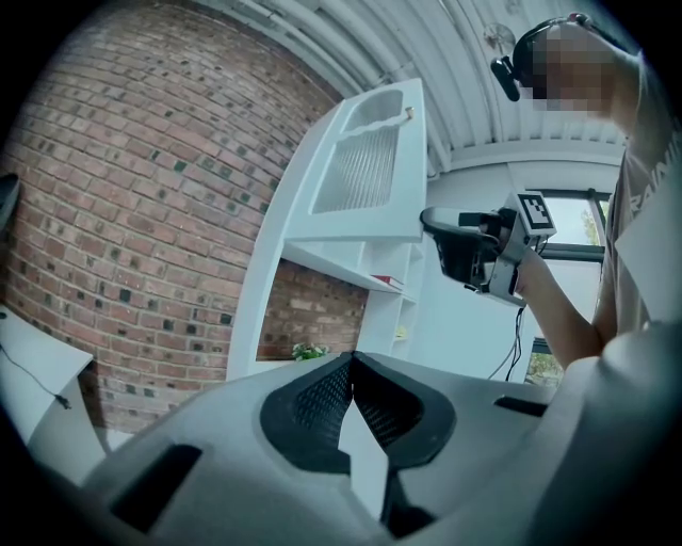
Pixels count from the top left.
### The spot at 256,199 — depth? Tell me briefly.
22in, roughly.

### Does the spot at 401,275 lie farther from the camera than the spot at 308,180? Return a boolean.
True

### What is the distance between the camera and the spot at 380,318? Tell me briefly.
That's 35in.

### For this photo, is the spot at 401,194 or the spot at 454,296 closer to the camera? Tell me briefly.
the spot at 401,194

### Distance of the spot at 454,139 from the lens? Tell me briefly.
Close to 46in.

